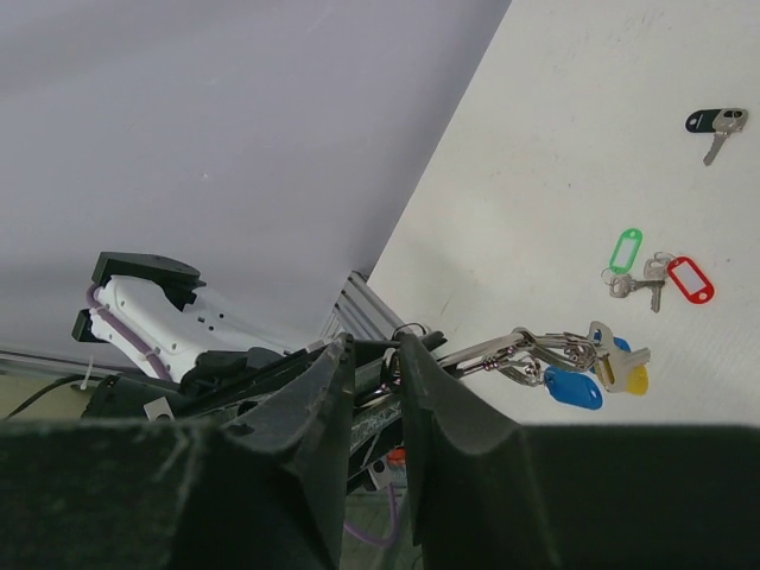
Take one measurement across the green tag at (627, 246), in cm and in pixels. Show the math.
Real span ≈ 4.9 cm
Opposite edges: (616, 273), (635, 228)
Span in pixels = √((635 - 616)² + (273 - 228)²) = 49 px
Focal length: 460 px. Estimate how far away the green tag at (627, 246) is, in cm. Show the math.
Distance from the camera = focal length · real span / span in pixels = 460 · 4.9 / 49 = 46.0 cm
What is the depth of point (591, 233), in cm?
50.1
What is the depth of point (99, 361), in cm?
73.7
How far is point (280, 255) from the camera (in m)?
0.805
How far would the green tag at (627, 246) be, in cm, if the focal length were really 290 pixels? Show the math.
Distance from the camera = focal length · real span / span in pixels = 290 · 4.9 / 49 = 29.0 cm
